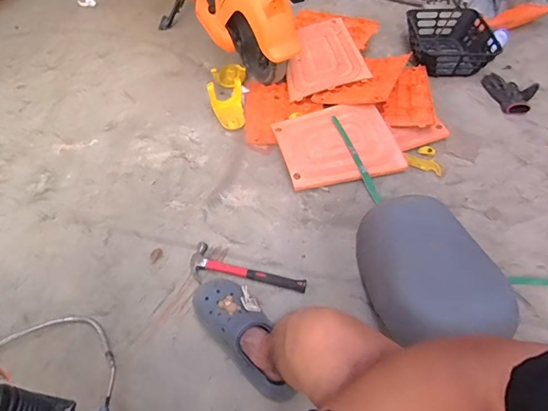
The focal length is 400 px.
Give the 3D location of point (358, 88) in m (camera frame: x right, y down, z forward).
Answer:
(0.261, -0.367, 1.245)

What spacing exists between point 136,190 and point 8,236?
339mm

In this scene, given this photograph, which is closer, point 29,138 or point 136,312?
point 136,312

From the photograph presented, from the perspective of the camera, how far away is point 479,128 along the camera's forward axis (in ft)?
4.226

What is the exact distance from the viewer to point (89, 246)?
994 millimetres

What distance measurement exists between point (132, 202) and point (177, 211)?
0.133 m

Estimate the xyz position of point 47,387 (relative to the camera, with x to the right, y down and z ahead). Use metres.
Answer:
(-0.467, 0.372, 0.820)

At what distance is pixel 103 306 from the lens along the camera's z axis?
89.5 centimetres

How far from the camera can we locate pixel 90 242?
1.001 meters

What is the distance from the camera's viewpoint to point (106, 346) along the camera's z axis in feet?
2.735

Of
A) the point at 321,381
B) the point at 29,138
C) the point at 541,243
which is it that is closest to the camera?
the point at 321,381

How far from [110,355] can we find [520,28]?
1.871 meters

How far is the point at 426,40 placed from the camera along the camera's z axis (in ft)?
5.181

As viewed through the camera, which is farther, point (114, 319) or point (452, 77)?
point (452, 77)

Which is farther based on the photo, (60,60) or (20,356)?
(60,60)

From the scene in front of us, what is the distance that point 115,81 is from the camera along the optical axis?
1402 mm

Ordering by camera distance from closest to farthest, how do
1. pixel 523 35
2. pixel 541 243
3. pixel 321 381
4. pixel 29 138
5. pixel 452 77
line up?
pixel 321 381 → pixel 541 243 → pixel 29 138 → pixel 452 77 → pixel 523 35

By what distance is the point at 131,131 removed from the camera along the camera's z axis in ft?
4.033

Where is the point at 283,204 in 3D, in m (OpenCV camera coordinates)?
(0.023, -0.003, 1.069)

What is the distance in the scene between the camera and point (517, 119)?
1306 mm

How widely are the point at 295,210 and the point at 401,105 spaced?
50.6cm

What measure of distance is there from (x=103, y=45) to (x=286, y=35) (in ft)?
2.690

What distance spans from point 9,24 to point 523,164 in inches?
80.03
